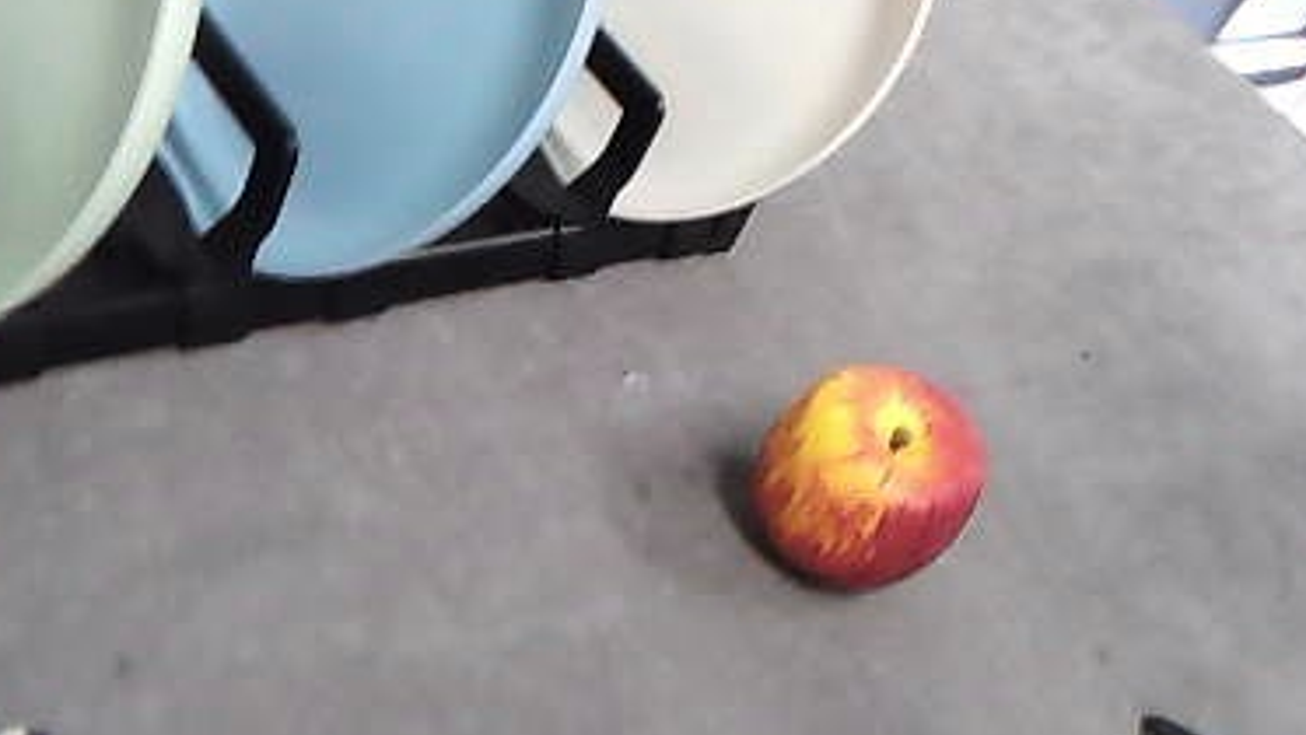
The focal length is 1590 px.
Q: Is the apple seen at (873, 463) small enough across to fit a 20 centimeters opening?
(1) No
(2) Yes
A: (2) Yes
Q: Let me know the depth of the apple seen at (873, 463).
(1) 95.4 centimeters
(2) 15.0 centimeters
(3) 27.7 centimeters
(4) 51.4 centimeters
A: (4) 51.4 centimeters
